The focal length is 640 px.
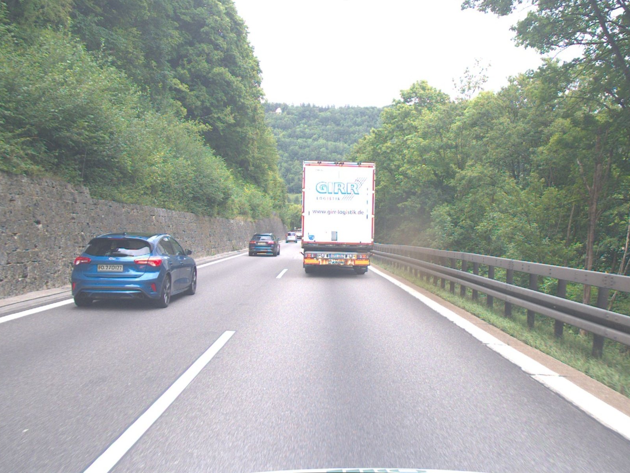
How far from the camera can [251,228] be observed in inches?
2592

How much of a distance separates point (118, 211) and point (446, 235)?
94.3 feet

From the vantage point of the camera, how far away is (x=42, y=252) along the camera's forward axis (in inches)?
608

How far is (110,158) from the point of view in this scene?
71.6 ft

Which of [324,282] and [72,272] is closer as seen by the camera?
[72,272]

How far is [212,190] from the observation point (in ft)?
122

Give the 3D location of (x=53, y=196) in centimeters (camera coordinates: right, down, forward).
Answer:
(-679, -100, 1687)

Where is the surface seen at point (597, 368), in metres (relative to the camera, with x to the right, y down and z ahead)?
(3.30, 1.48, 7.31)

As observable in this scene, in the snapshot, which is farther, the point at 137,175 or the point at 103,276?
the point at 137,175

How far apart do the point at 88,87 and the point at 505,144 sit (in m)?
28.0

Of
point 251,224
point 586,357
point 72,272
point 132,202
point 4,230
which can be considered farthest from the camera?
point 251,224

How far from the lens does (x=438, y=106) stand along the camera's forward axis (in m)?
60.4

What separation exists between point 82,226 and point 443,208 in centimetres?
3572

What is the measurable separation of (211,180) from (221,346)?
28.7 metres

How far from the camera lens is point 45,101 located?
56.5 feet

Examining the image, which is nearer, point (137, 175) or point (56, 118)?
point (56, 118)

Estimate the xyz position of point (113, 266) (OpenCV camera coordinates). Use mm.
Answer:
(-3500, 494, 11211)

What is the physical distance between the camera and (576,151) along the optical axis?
71.1 feet

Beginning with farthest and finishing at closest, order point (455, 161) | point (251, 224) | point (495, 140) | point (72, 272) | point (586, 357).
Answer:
point (251, 224), point (455, 161), point (495, 140), point (72, 272), point (586, 357)

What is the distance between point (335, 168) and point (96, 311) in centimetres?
1126

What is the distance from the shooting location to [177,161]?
34.2m

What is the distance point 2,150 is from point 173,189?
1598 cm

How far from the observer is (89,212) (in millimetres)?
19269
